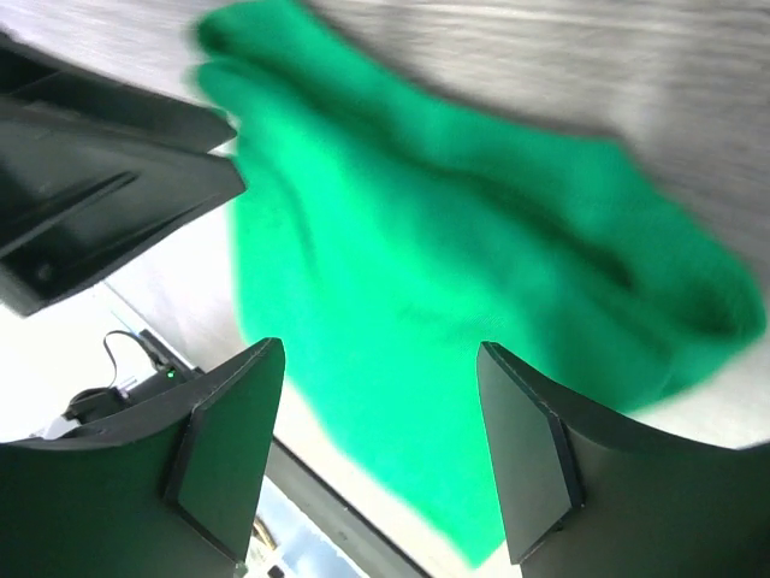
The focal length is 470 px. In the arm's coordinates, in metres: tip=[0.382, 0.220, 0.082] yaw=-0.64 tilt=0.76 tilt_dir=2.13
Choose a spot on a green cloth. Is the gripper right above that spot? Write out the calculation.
Green cloth: at (413, 228)
Going straight down, the gripper lands at: (459, 284)
Gap right in the image: about -0.023 m
Gap up in the image: about 0.015 m
Image right, in the arm's axes = (cos(yaw), sin(yaw)) = (cos(-0.64), sin(-0.64)) = (0.802, -0.597)
Image up, in the arm's axes = (-sin(yaw), cos(yaw)) = (0.597, 0.802)
Move = gap right * image right + gap up * image up = -0.023 * (0.802, -0.597) + 0.015 * (0.597, 0.802) = (-0.009, 0.026) m
Target = tip + move = (0.382, 0.220) + (-0.009, 0.026) = (0.373, 0.246) m
Distance to move = sqrt((-0.009)^2 + 0.026^2) = 0.028 m
Lined up (within 0.02 m)? 0.028 >= 0.02, so no
